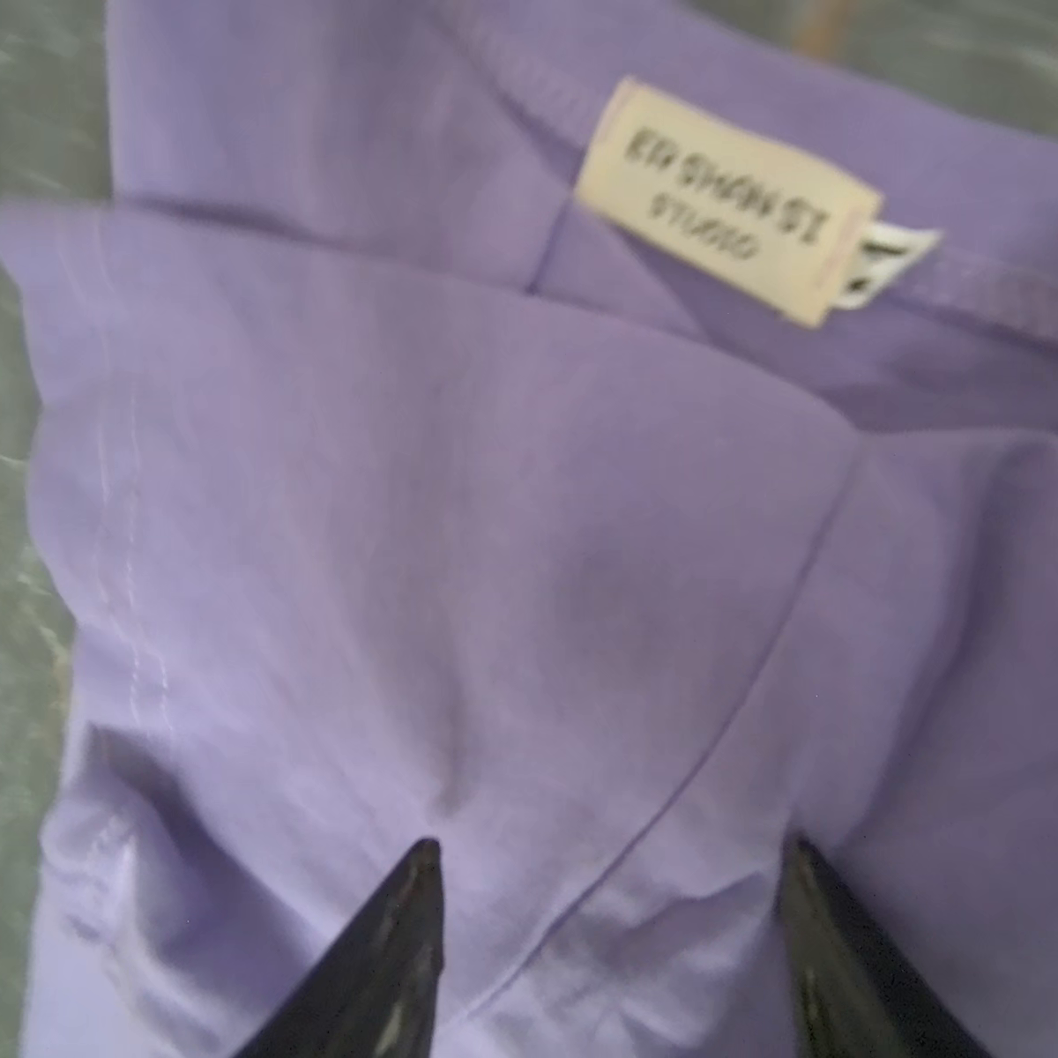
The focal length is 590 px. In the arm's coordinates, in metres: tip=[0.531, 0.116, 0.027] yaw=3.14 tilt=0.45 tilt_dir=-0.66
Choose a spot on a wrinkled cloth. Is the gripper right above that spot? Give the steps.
Wrinkled cloth: at (446, 549)
Where the gripper would land: (612, 861)
Error right in the picture ≈ -0.030 m
Error up in the picture ≈ 0.046 m
Picture right, in the arm's axes = (cos(yaw), sin(yaw)) = (cos(3.14), sin(3.14)) = (-1.000, 0.002)
Picture up, in the arm's axes = (-sin(yaw), cos(yaw)) = (-0.002, -1.000)
Move = error right · picture right + error up · picture up = -0.030 · (-1.000, 0.002) + 0.046 · (-0.002, -1.000) = (0.030, -0.046) m
New position = tip + move = (0.531, 0.116) + (0.030, -0.046) = (0.561, 0.070) m
Length of the move = √(0.030² + (-0.046)²) = 0.055 m
Lined up (within 0.02 m)? 0.055 ≥ 0.02, so no
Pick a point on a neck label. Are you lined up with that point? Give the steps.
Neck label: at (724, 201)
Where the gripper would land: (612, 861)
Error right in the picture ≈ 0.014 m
Error up in the picture ≈ 0.093 m
Picture right, in the arm's axes = (cos(yaw), sin(yaw)) = (cos(3.14), sin(3.14)) = (-1.000, 0.002)
Picture up, in the arm's axes = (-sin(yaw), cos(yaw)) = (-0.002, -1.000)
Move = error right · picture right + error up · picture up = 0.014 · (-1.000, 0.002) + 0.093 · (-0.002, -1.000) = (-0.014, -0.093) m
New position = tip + move = (0.531, 0.116) + (-0.014, -0.093) = (0.517, 0.023) m
Length of the move = √((-0.014)² + (-0.093)²) = 0.094 m
Lined up (within 0.02 m)? 0.094 ≥ 0.02, so no
